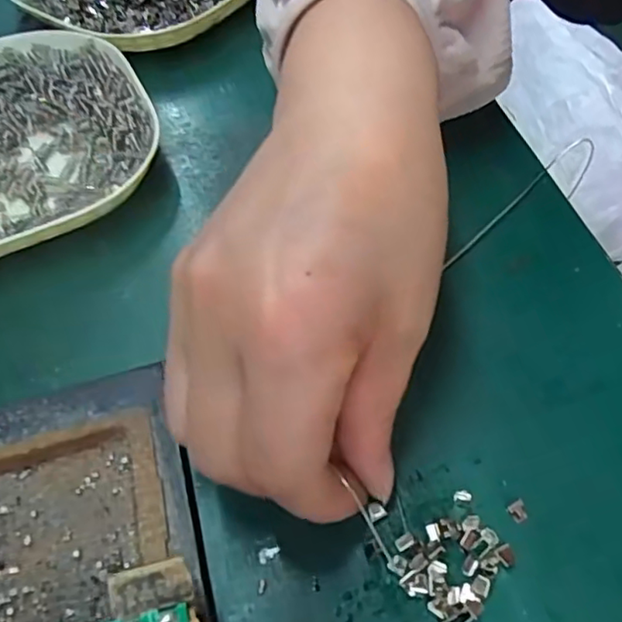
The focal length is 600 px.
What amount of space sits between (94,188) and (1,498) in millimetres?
133

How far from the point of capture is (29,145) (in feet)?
0.95

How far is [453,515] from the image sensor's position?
0.19 m

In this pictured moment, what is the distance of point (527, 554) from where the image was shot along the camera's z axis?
0.18 m

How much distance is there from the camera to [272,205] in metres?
0.15

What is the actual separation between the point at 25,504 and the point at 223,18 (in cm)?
26.7

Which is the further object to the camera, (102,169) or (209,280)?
(102,169)

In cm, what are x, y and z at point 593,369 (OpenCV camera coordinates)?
(10.2, 2.1, 20.9)

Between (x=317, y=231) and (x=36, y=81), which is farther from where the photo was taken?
(x=36, y=81)

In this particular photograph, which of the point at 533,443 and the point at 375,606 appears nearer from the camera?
the point at 375,606

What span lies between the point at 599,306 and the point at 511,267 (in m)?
0.04

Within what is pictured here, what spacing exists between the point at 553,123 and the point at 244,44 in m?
0.48

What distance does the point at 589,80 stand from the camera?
2.286ft

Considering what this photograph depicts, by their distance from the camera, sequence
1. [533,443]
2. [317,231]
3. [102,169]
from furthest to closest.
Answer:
[102,169]
[533,443]
[317,231]

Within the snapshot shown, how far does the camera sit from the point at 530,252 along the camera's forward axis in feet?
0.80

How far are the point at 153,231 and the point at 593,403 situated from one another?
0.19 meters

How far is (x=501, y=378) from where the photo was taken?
21.1 cm

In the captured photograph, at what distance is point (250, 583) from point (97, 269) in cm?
13.8

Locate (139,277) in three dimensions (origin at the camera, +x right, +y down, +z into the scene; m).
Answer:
(-0.069, -0.014, 0.248)

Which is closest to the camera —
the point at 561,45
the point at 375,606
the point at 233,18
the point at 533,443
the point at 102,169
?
the point at 375,606

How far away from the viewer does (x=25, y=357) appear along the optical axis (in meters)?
0.23

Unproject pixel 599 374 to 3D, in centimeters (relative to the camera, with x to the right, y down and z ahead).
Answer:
(10.4, 2.3, 20.8)

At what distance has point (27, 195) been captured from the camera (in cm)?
27.0
